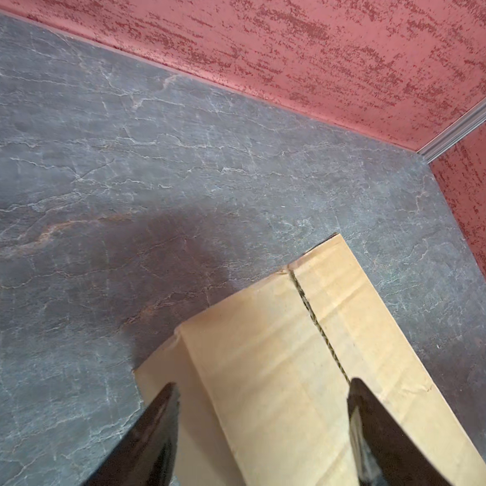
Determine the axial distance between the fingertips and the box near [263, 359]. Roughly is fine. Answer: 3 centimeters
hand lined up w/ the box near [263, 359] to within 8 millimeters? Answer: No
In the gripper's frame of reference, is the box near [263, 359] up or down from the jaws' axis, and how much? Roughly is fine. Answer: Down 2 centimeters
